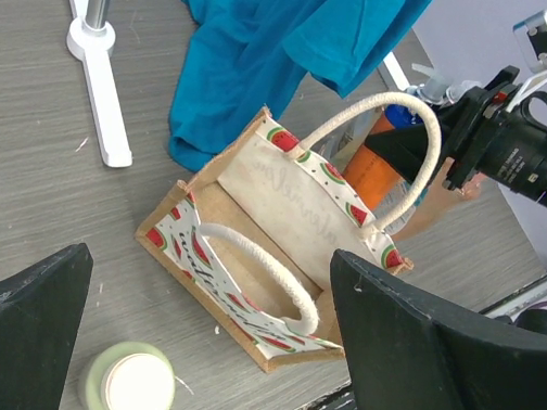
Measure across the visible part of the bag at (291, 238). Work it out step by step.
Actual size ~ 29.6 cm
Opposite edges: (213, 315), (428, 106)
Size in pixels = sqrt((428 - 213)**2 + (315 - 106)**2) = 300 px
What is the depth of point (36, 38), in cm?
53.5
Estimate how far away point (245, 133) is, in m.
0.419
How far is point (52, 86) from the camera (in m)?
0.521
